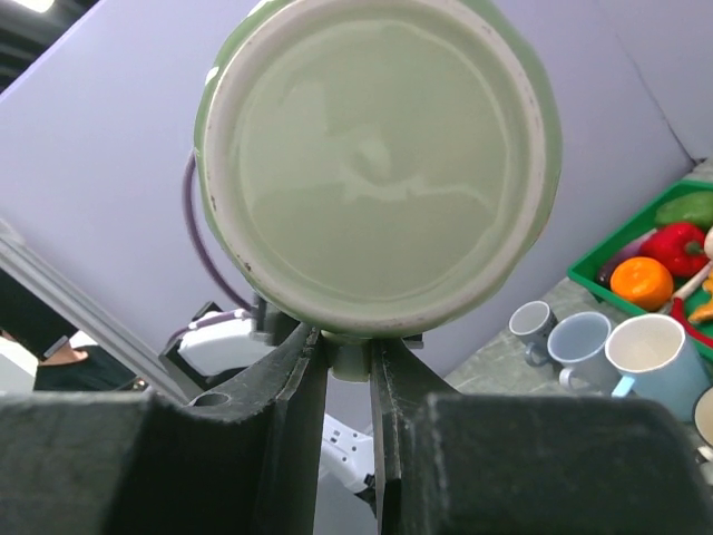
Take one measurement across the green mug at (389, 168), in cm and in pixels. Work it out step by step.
True size ≈ 7.7 cm
Opposite edges: (198, 168), (559, 168)
Apparent size = 559 - 198 = 361 px
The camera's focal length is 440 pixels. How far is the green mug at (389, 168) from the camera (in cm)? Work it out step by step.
Distance = focal length · true size / apparent size = 440 · 7.7 / 361 = 9.4 cm
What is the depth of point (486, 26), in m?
0.084
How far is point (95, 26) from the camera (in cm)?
67.6
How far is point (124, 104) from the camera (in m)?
0.706
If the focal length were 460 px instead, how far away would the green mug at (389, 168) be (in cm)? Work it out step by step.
Distance = focal length · true size / apparent size = 460 · 7.7 / 361 = 9.8 cm
